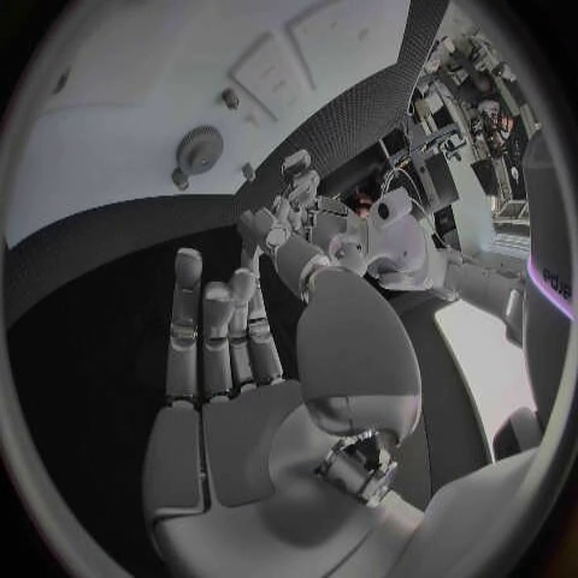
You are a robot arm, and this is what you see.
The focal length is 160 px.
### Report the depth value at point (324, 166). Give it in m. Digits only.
0.487

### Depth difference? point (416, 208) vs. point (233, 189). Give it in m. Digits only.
0.597

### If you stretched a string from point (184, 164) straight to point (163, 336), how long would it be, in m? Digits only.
0.518

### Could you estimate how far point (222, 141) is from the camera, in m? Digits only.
0.161

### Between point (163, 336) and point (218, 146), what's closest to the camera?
point (218, 146)

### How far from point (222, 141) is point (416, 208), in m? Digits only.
1.317

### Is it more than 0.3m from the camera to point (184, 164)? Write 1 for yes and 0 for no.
0

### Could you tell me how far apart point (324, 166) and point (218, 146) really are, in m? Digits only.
0.440

